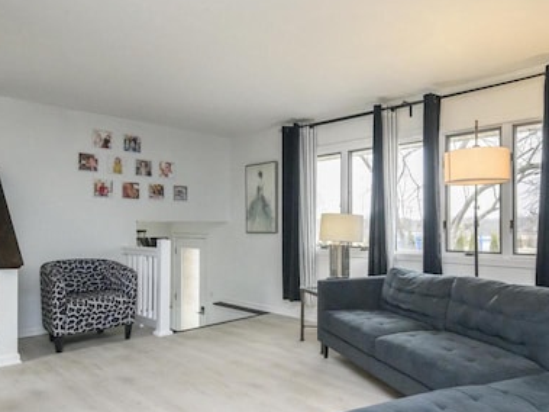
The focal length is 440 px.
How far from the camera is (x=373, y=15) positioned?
9.09 feet

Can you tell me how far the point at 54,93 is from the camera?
16.2 ft

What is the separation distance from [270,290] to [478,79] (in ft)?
12.2

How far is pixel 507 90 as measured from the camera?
3594mm

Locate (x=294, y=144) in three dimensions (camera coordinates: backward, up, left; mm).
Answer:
(-5553, 760, -281)

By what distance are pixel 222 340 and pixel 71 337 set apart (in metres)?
1.62

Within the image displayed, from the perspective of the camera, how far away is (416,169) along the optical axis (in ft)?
14.4

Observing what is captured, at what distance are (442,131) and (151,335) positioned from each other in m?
3.70

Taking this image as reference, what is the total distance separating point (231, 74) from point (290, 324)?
9.51ft

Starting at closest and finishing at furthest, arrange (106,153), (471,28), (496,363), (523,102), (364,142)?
1. (496,363)
2. (471,28)
3. (523,102)
4. (364,142)
5. (106,153)

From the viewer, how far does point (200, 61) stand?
3.78 m

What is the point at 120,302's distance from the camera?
15.5ft

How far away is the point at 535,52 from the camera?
3141 mm

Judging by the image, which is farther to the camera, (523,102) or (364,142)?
(364,142)

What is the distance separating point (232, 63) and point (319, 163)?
207cm

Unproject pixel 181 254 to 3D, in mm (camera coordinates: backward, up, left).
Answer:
(-7767, -831, 1512)

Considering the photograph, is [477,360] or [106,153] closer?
[477,360]

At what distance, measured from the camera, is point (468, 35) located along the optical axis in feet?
9.65

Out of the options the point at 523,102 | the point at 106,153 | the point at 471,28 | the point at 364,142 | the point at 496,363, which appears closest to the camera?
the point at 496,363

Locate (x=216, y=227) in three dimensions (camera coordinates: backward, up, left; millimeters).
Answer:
(-7104, -336, 858)

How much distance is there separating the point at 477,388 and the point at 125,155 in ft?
17.0

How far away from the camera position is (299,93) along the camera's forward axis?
448cm

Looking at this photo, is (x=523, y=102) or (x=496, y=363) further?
(x=523, y=102)
